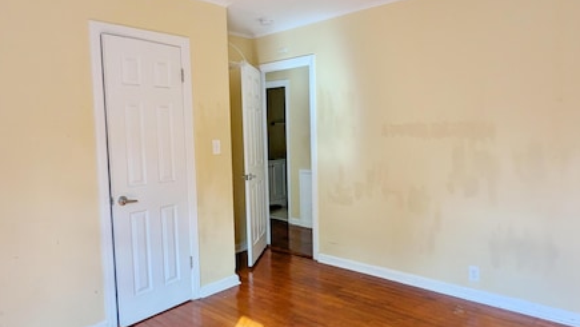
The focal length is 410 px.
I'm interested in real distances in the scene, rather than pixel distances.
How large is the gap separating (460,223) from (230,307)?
2.01 m

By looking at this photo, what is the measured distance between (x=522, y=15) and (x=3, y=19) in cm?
340

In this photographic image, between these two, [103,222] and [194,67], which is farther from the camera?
[194,67]

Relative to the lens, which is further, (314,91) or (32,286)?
(314,91)

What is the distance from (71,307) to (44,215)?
66 cm

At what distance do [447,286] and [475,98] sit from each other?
1583 millimetres

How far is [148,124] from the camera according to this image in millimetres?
3072

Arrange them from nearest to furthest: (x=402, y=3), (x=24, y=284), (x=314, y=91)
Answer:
(x=24, y=284) → (x=402, y=3) → (x=314, y=91)

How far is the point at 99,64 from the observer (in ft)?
9.17

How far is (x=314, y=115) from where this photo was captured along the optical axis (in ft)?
14.0

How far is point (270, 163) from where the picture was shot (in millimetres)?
6857

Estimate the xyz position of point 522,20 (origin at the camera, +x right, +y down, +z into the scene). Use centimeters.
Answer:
(168, -103, 290)

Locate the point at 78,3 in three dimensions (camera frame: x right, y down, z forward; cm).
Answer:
(-140, -106, 270)

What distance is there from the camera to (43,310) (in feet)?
8.55

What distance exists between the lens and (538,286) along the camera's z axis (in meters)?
2.95

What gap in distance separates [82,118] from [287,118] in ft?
11.1

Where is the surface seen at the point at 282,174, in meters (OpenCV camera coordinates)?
(-0.14, 0.19, 7.04)

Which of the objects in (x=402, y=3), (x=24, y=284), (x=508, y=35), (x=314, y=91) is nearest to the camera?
(x=24, y=284)

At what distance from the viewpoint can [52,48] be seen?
2601 mm

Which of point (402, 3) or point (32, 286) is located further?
point (402, 3)

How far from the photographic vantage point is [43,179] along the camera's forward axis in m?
2.58

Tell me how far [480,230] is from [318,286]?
1.48 meters

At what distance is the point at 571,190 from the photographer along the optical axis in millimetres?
2773
